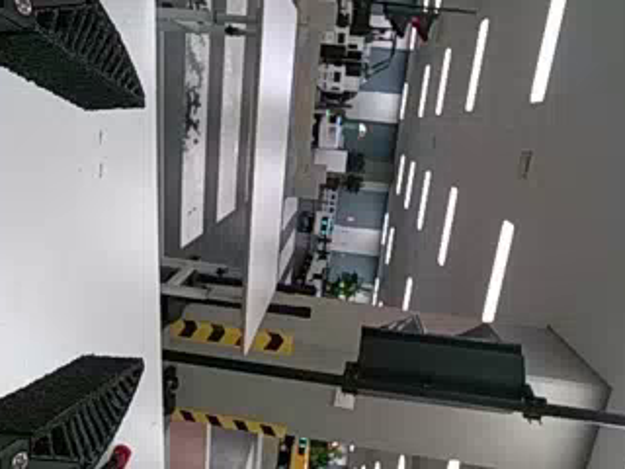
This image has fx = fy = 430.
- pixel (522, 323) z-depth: 3.77 m
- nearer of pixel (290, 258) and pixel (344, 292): pixel (290, 258)
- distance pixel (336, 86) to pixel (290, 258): 3.86 m
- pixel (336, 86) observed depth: 9.09 m
